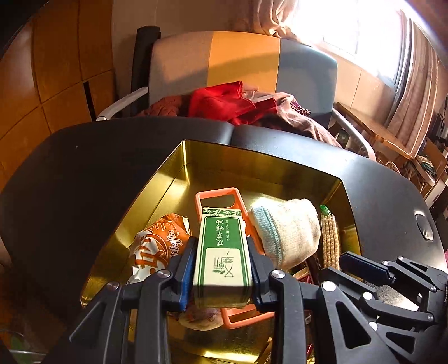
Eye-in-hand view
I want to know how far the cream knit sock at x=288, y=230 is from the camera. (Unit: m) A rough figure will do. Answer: Around 0.14 m.
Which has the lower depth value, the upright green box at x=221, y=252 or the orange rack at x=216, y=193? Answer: The upright green box is the nearer one.
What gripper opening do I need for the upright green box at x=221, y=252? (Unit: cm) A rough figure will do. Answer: 3 cm
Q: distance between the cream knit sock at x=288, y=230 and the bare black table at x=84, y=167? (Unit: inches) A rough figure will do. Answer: My estimate is 17 in.
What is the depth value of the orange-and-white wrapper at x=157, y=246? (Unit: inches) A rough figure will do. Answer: It's roughly 5 in from the lens.
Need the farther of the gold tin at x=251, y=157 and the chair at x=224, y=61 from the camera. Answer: The chair, I'd say.
